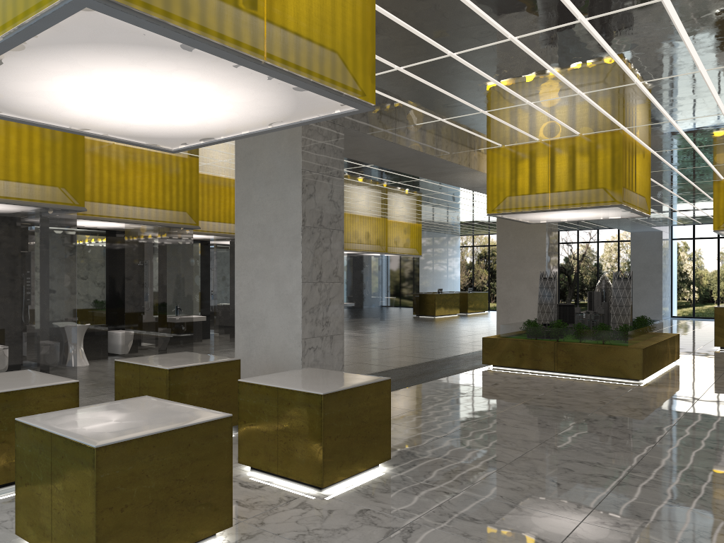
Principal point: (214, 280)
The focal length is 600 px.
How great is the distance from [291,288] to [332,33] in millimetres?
5853

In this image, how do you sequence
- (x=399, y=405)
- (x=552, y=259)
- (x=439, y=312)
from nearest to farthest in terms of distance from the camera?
(x=399, y=405) < (x=552, y=259) < (x=439, y=312)

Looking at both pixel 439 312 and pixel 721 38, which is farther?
pixel 439 312

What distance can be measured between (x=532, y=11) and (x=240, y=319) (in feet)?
22.3

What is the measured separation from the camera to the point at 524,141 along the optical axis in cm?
1521

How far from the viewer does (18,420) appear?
543 centimetres

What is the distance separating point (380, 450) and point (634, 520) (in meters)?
2.64

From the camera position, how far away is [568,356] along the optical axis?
15055 millimetres

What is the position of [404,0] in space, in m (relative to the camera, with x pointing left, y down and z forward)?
(-2.37, -3.49, 7.51)

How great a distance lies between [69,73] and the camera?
200 inches

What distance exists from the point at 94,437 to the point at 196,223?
42.3 ft

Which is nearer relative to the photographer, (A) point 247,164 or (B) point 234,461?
(B) point 234,461

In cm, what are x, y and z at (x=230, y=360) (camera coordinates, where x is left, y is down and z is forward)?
(-23, 126, 945)

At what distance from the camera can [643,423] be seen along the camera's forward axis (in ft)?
33.3

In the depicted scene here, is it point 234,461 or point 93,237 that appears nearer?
point 234,461

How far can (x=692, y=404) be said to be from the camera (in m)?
11.7

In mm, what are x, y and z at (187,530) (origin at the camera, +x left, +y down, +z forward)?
(249, 2176, 5253)

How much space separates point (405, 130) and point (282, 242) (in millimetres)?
4674

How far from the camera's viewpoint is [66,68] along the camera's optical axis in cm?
495

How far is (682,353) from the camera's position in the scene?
1998 cm

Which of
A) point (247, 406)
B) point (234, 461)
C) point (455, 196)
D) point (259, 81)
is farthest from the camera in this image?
point (455, 196)

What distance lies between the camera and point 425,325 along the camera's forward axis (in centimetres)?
3152

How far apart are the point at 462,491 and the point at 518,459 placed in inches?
67.6
